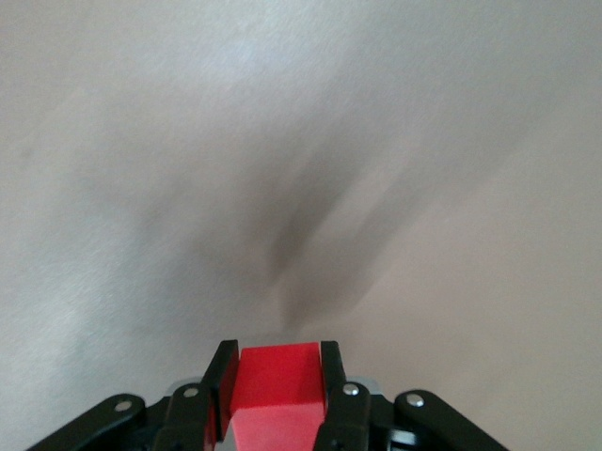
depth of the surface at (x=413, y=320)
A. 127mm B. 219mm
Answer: B
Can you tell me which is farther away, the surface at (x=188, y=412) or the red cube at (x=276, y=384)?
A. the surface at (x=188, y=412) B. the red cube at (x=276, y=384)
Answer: B
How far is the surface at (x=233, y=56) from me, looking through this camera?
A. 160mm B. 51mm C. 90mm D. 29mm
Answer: A
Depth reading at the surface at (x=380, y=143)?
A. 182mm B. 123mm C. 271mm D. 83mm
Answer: A
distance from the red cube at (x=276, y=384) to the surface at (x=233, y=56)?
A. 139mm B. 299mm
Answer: A
